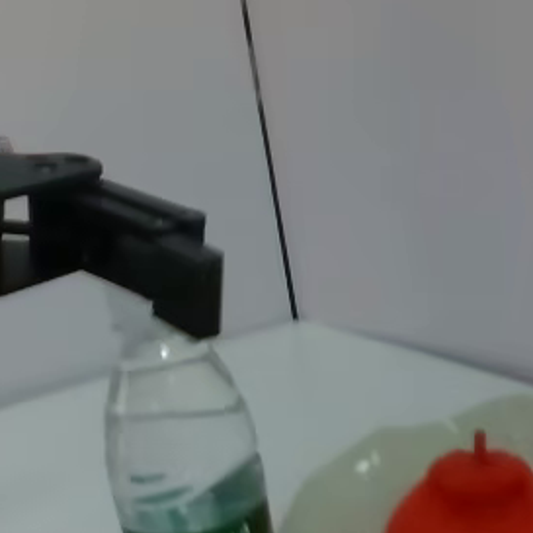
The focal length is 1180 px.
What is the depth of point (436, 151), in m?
0.783
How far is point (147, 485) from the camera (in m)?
0.439
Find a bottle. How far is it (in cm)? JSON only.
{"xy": [184, 461], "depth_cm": 43.7}
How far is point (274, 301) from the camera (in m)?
0.988
